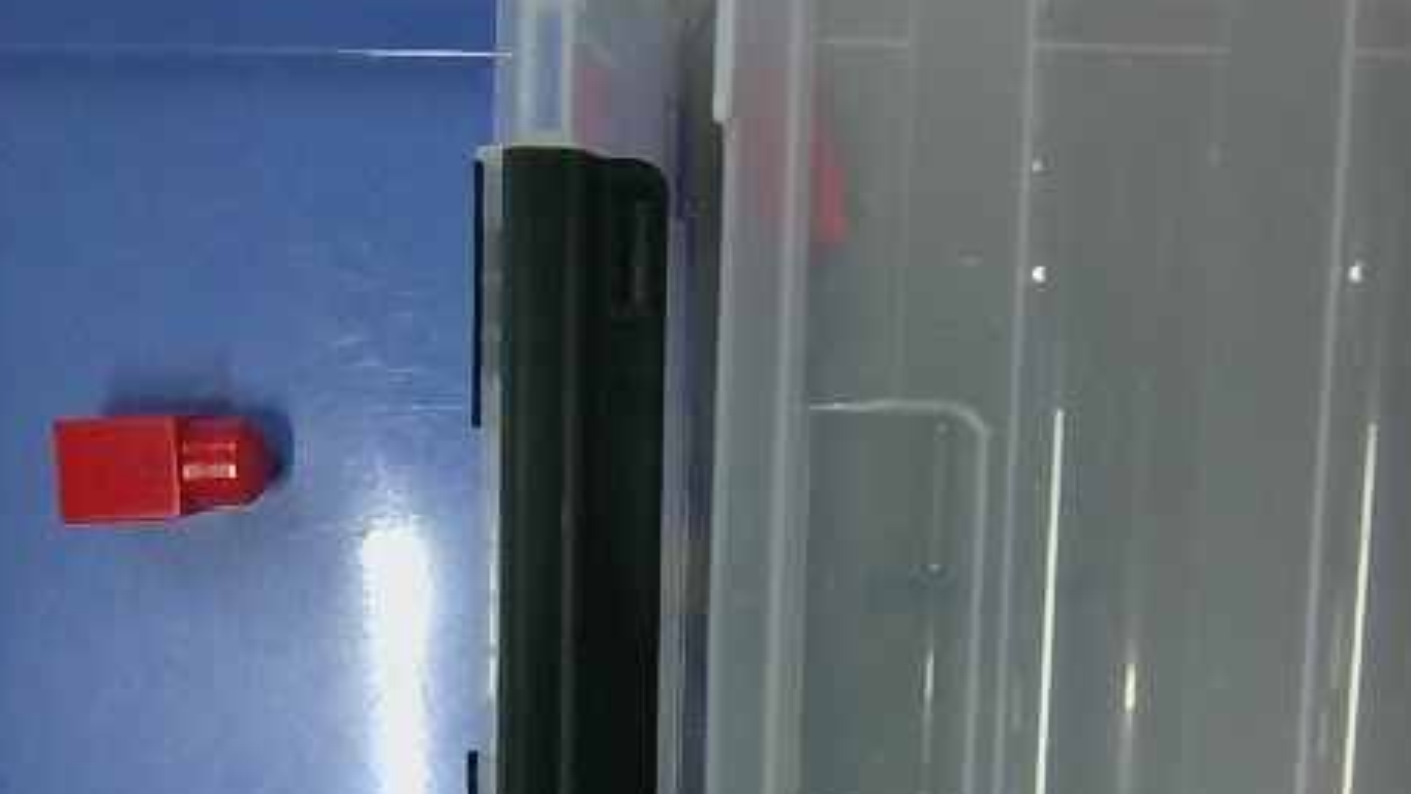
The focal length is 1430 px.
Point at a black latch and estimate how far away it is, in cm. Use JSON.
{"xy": [575, 221], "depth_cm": 28.0}
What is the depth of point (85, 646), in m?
0.460
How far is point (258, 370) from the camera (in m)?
0.454
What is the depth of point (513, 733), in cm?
28.7
